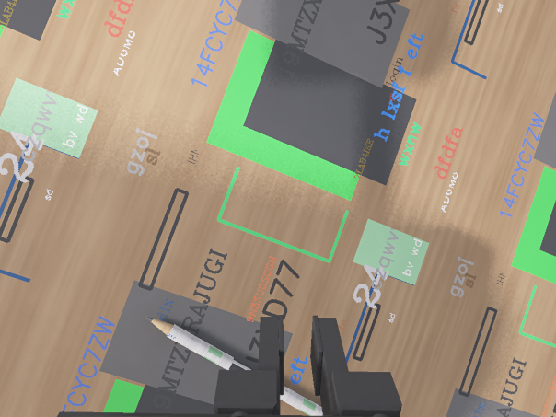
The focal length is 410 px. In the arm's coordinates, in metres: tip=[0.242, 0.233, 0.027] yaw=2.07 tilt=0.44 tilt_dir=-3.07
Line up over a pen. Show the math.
Pen: pixel (229, 363)
Going straight down, the gripper lands at: (258, 293)
Error right in the image ≈ -0.016 m
Error up in the image ≈ -0.036 m
Image right, in the arm's axes = (cos(yaw), sin(yaw)) = (cos(2.07), sin(2.07)) = (-0.479, 0.878)
Image up, in the arm's axes = (-sin(yaw), cos(yaw)) = (-0.878, -0.479)
Move = error right × image right + error up × image up = -0.016 × (-0.479, 0.878) + (-0.036) × (-0.878, -0.479) = (0.039, 0.003) m
Goal = tip + move = (0.242, 0.233) + (0.039, 0.003) = (0.281, 0.236) m
Length of the move = √(0.039² + 0.003²) = 0.039 m
Already lined up (within 0.02 m)? 0.039 ≥ 0.02, so no
